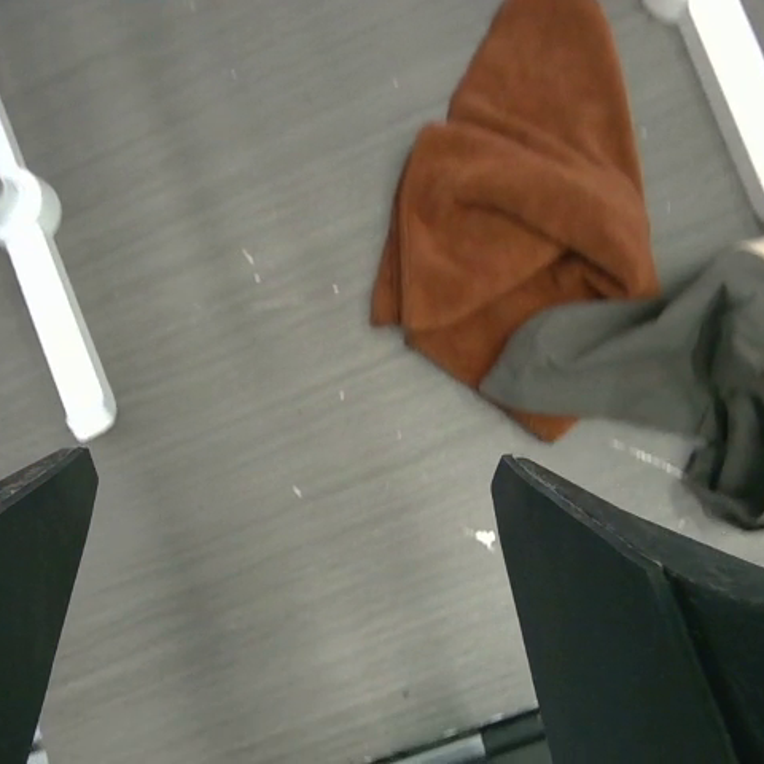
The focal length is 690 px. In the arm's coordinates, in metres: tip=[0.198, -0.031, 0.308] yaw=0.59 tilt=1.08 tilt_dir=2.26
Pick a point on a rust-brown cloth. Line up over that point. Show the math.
Rust-brown cloth: pixel (518, 215)
Spot straight below the gripper: (382, 507)
Offset right in the picture ≈ 0.086 m
Offset up in the picture ≈ 0.165 m
Picture right, in the arm's axes = (cos(yaw), sin(yaw)) = (cos(0.59), sin(0.59)) = (0.831, 0.556)
Picture up, in the arm's axes = (-sin(yaw), cos(yaw)) = (-0.556, 0.831)
Move = offset right · picture right + offset up · picture up = 0.086 · (0.831, 0.556) + 0.165 · (-0.556, 0.831) = (-0.020, 0.185) m
New position = tip + move = (0.198, -0.031) + (-0.020, 0.185) = (0.178, 0.154) m
Length of the move = √((-0.020)² + 0.185²) = 0.186 m
Lined up already (within 0.02 m)? 0.186 ≥ 0.02, so no
